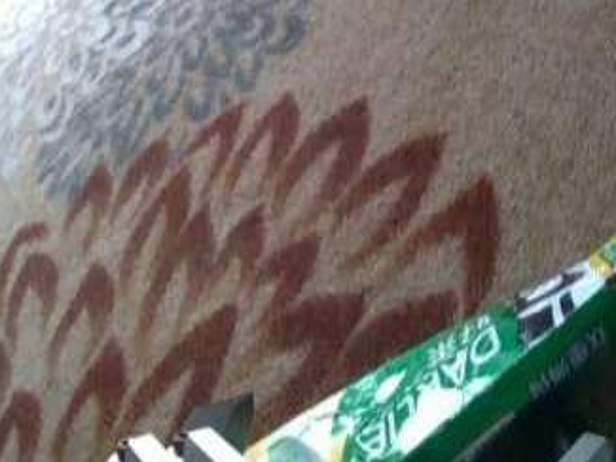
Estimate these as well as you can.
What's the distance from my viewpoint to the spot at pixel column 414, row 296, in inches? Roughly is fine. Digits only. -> 10
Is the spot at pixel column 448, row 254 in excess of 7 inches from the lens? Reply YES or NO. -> YES
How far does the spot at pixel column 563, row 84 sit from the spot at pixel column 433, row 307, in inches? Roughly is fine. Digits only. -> 4
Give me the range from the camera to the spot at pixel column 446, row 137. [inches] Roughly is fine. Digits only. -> 11
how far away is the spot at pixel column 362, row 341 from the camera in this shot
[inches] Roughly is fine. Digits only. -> 10
